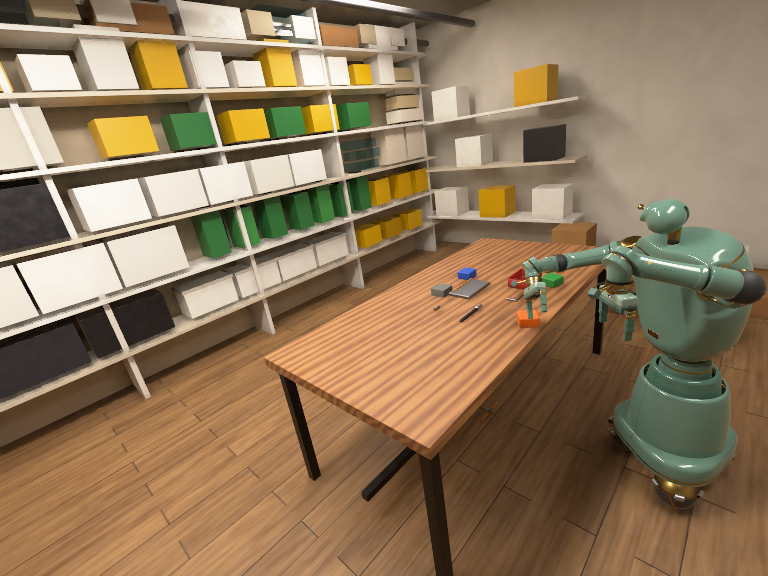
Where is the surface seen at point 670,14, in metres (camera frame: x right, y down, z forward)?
(2.632, -2.513, 3.453)

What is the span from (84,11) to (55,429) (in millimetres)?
3014

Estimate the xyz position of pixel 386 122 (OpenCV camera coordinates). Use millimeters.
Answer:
(33, -2208, 5014)

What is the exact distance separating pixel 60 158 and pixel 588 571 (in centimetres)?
369.3

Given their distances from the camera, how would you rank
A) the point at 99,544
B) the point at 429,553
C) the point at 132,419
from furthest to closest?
the point at 132,419
the point at 99,544
the point at 429,553

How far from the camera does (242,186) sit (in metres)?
3.383

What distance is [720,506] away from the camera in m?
1.646

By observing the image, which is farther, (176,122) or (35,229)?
(176,122)

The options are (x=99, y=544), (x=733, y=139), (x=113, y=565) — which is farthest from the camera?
(x=733, y=139)

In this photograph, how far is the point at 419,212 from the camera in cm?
527.4

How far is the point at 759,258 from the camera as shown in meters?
3.646

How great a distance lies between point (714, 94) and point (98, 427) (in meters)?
5.933

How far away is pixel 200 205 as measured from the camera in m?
3.149

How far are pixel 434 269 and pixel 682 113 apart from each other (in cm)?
315.1

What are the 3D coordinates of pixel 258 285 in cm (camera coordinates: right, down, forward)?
(-122.2, -2.4, 365.9)

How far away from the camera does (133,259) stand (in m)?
2.861

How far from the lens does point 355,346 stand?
1.792m

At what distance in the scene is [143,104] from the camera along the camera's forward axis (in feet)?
9.988

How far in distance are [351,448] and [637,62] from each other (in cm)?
444.7

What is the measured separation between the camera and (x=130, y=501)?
84.17 inches

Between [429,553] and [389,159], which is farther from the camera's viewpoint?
[389,159]

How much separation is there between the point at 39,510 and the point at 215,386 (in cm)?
121.0

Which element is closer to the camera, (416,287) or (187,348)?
(416,287)
